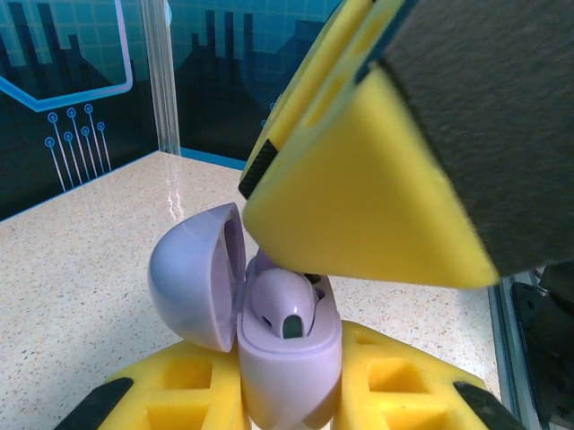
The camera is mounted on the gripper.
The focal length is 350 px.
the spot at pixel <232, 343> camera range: 2.7 inches
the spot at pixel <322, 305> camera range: 2.7 inches
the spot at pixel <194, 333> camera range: 2.4 inches
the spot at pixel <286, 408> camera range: 2.4 inches
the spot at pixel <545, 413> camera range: 12.5 inches
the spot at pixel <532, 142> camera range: 1.6 inches
